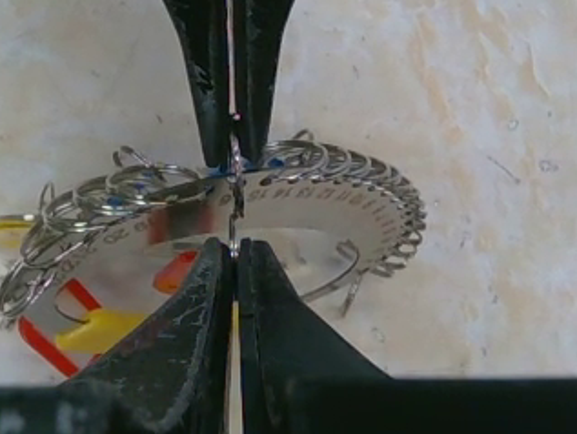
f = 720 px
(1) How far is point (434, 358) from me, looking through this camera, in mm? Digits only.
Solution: 285
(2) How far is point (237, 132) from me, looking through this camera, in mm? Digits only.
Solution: 152
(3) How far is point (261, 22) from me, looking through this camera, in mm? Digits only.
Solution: 127
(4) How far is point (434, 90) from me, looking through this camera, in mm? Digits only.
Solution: 302
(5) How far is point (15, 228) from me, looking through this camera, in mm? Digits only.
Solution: 225
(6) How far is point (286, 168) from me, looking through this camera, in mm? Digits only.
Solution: 166
